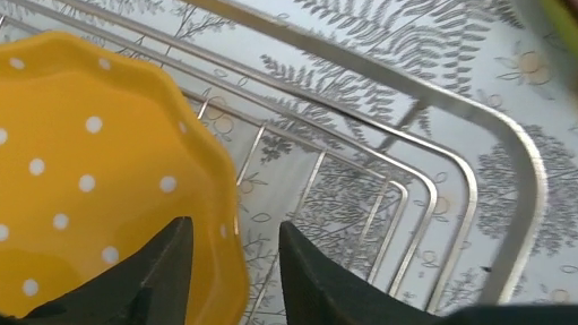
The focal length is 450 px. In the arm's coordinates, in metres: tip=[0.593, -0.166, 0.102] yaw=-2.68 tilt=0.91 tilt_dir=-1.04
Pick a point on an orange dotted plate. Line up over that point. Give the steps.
Orange dotted plate: at (32, 194)
Spot straight below the gripper: (240, 221)
Offset right in the picture ≈ -0.100 m
Offset up in the picture ≈ 0.010 m
Picture right, in the arm's axes = (cos(yaw), sin(yaw)) = (cos(-2.68), sin(-2.68)) = (-0.895, -0.445)
Picture up, in the arm's axes = (-sin(yaw), cos(yaw)) = (0.445, -0.895)
Move = offset right · picture right + offset up · picture up = -0.100 · (-0.895, -0.445) + 0.010 · (0.445, -0.895) = (0.094, 0.036) m
Target = tip + move = (0.593, -0.166) + (0.094, 0.036) = (0.687, -0.130) m
Distance to move = √(0.094² + 0.036²) = 0.101 m
Already lined up (within 0.02 m)? 0.101 ≥ 0.02, so no
